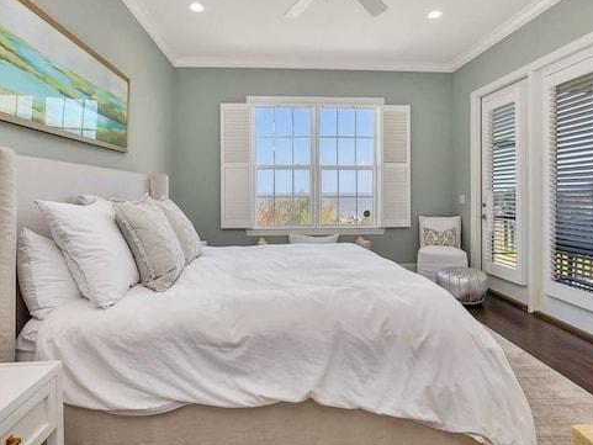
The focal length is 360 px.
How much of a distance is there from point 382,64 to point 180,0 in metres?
2.60

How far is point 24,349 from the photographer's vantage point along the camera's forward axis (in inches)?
53.7

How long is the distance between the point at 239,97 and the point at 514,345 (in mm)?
3871

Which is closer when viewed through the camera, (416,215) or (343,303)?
(343,303)

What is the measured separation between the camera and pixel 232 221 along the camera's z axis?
4.57 metres

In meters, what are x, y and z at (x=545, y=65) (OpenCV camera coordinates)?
(2.24, -1.41, 3.23)

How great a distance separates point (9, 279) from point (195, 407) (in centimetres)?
82

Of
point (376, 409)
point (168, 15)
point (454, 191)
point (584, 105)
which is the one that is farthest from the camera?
point (454, 191)

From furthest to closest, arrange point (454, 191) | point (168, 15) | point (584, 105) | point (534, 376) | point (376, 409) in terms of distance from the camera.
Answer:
1. point (454, 191)
2. point (168, 15)
3. point (584, 105)
4. point (534, 376)
5. point (376, 409)

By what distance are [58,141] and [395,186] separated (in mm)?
3786

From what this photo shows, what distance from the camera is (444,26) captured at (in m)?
3.65

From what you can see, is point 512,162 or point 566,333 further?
point 512,162

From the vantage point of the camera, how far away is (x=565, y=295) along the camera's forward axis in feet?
10.1

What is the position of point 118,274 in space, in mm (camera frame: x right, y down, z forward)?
(-769, 223, 1558)

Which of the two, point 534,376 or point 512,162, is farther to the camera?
point 512,162

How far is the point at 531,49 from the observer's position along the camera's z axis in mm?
3364

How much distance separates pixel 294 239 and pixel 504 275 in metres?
2.37

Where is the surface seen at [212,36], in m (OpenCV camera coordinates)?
(-0.89, -1.98, 3.80)

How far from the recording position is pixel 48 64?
1936 millimetres

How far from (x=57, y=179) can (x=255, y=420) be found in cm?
154

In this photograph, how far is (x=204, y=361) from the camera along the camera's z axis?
135 cm

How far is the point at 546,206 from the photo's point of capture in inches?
128

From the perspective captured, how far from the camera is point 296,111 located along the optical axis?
15.2 ft
